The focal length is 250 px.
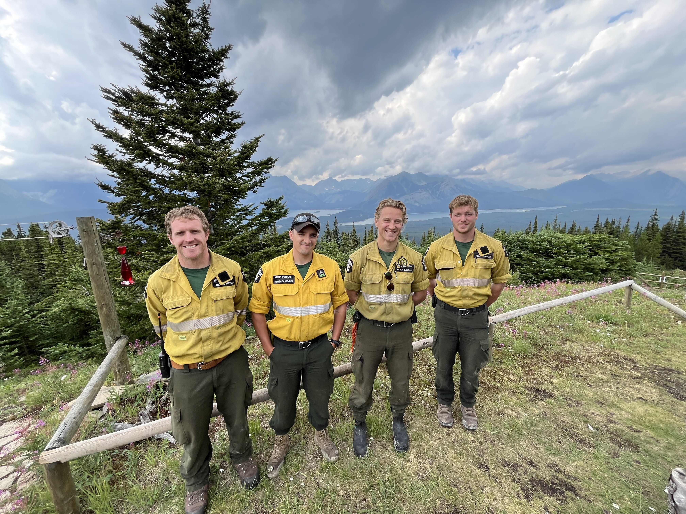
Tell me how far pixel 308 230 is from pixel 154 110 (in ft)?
27.7

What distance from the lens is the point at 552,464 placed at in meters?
2.95

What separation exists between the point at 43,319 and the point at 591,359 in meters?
21.4

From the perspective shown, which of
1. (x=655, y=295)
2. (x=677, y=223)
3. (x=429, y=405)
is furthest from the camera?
(x=677, y=223)

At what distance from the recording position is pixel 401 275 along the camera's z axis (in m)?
2.97

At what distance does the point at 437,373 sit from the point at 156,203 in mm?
9214

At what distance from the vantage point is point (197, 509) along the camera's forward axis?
250cm

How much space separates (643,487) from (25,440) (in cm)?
745

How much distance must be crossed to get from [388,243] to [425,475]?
8.74 feet

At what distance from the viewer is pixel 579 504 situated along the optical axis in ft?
8.34

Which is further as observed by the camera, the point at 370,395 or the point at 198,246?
the point at 370,395

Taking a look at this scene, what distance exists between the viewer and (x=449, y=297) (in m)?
3.33

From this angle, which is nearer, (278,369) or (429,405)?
(278,369)

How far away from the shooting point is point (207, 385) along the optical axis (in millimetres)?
2445

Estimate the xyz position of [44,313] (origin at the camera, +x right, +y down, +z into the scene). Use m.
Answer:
(-13.62, 2.56, 11.49)

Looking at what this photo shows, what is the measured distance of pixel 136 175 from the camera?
770cm

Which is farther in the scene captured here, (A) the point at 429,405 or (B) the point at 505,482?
(A) the point at 429,405

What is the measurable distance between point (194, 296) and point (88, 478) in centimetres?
254

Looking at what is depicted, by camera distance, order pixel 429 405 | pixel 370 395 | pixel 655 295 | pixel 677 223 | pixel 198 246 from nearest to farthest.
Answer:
1. pixel 198 246
2. pixel 370 395
3. pixel 429 405
4. pixel 655 295
5. pixel 677 223

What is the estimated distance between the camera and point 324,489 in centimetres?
270

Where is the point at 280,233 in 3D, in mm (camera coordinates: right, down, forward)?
(-2569, -982, 10336)

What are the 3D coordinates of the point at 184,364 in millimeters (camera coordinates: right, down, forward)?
(-1513, 1033, 2406)

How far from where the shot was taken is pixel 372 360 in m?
3.04
